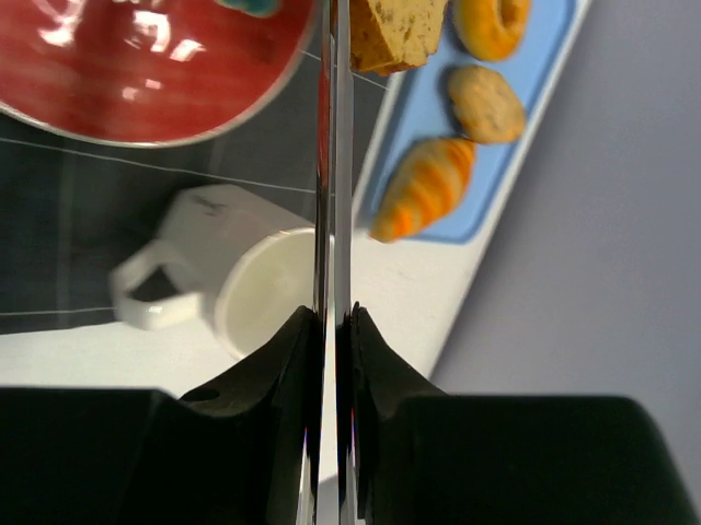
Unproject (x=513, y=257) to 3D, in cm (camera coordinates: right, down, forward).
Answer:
(23.6, -1.7, 62.2)

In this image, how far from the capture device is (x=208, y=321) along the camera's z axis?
21.2cm

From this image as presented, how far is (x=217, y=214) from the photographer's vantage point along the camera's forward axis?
236 mm

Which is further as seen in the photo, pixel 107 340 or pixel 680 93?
pixel 680 93

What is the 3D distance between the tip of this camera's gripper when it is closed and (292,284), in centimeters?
10.1

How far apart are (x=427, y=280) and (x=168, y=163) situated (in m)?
0.364

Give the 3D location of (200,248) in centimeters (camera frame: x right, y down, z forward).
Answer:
(-7.9, -1.1, 22.6)

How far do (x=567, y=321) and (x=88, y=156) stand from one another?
1.843 feet

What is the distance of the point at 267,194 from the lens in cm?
32.8

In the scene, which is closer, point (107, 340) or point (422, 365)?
point (107, 340)

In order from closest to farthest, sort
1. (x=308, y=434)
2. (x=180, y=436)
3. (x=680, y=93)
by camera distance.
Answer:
(x=180, y=436) → (x=308, y=434) → (x=680, y=93)

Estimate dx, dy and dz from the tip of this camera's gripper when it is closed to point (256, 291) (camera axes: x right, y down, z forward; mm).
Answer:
(-42, -5, 73)

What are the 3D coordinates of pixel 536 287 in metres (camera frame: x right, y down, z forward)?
(0.260, 0.025, 0.599)

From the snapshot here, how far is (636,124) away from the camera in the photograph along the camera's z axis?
1.673ft

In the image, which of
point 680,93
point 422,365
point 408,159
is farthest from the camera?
point 422,365

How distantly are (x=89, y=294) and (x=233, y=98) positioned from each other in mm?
151

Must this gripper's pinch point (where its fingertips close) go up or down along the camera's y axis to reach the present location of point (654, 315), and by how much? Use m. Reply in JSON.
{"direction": "down", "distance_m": 0.038}

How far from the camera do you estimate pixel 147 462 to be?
0.034 meters

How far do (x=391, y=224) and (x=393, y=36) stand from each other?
21.0 centimetres

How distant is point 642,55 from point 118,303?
0.610 meters

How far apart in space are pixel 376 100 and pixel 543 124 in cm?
34.2

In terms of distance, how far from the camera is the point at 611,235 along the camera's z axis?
0.531 meters

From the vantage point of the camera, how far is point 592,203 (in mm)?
549

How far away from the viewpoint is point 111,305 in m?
0.278

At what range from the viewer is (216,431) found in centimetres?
4.5

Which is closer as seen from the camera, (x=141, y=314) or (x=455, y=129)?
(x=141, y=314)

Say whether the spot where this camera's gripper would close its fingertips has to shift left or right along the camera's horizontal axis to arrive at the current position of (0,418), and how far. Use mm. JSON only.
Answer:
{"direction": "left", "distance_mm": 21}
